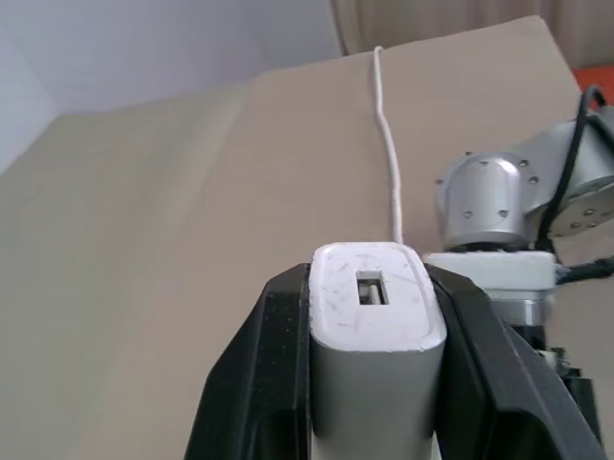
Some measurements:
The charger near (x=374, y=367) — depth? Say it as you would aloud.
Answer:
Three inches.
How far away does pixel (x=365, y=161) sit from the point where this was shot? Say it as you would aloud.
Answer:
Eighteen inches.
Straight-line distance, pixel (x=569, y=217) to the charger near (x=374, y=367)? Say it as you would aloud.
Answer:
Nine inches.
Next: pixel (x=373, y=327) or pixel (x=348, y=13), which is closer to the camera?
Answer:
Pixel (x=373, y=327).
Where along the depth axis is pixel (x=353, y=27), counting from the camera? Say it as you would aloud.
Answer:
Forty-five inches.
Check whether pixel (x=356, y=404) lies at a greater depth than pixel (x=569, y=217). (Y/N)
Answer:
N.
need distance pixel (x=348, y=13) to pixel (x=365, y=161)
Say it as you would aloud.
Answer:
Thirty-two inches.
